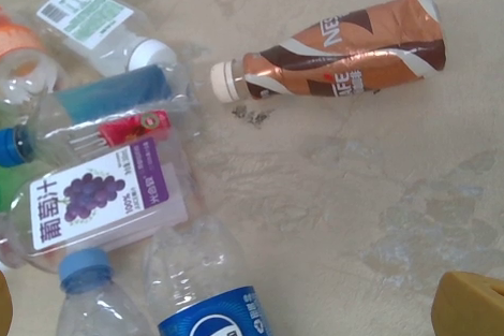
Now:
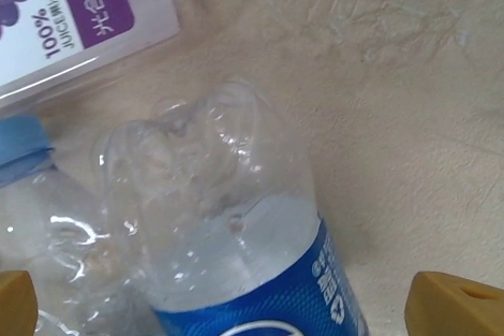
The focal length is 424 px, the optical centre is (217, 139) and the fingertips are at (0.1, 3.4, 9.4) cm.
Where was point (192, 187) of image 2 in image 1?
[189, 248]
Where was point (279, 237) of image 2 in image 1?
[227, 277]
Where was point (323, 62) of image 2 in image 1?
[260, 231]
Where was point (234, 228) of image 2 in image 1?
[206, 266]
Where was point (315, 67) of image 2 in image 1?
[256, 233]
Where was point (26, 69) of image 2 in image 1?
[114, 218]
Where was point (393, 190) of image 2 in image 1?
[302, 299]
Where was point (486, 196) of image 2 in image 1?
[354, 300]
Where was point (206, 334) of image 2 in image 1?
[189, 324]
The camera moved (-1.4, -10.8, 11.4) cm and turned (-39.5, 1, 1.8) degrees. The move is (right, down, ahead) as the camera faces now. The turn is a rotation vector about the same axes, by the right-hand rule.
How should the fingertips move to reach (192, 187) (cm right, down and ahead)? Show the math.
Match in image 1: (189, 248)
Lens distortion: small
With the camera's turn undone = (189, 248) rotated by (39.5, -1, -1.8) degrees = (178, -58)
Disparity in y = -58 - 187 = -245 px
Pixels from centre = -58 - 139 = -197 px
Depth = (focal length * move down - pixels from centre * move ahead) / disparity = (424 * (-10.8) - (-197) * 11.4) / (-245) = (-4579.2 - (-2245.8)) / (-245) = -2333.4 / (-245) = 9.5 cm
Right of the camera = (x - centre x) * depth / focal length = (192 - 217) * 9.5 / 424 = -0.6 cm
Down from the camera = (y - centre y) * depth / focal length = (187 - 139) * 9.5 / 424 = 1.1 cm
From the fingertips = (right, down, depth) - fingertips = (-0.6, 1.1, 9.5) - (0.1, 3.4, 9.4) = (-0.7, -2.3, 0.1) cm
Between the fingers? no
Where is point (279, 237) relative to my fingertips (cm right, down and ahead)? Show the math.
Match in image 1: (227, 277)
Lens distortion: small
With the camera's turn undone = (227, 277) rotated by (39.5, -1, -1.8) degrees = (219, -28)
Disparity in y = -28 - 237 = -265 px
Pixels from centre = -28 - 139 = -167 px
Depth = (focal length * move down - pixels from centre * move ahead) / disparity = (424 * (-10.8) - (-167) * 11.4) / (-265) = (-4579.2 - (-1903.8)) / (-265) = -2675.4 / (-265) = 10.1 cm
Right of the camera = (x - centre x) * depth / focal length = (279 - 217) * 10.1 / 424 = 1.5 cm
Down from the camera = (y - centre y) * depth / focal length = (237 - 139) * 10.1 / 424 = 2.3 cm
From the fingertips = (right, down, depth) - fingertips = (1.5, 2.3, 10.1) - (0.1, 3.4, 9.4) = (1.4, -1.1, 0.7) cm
Between the fingers? maybe
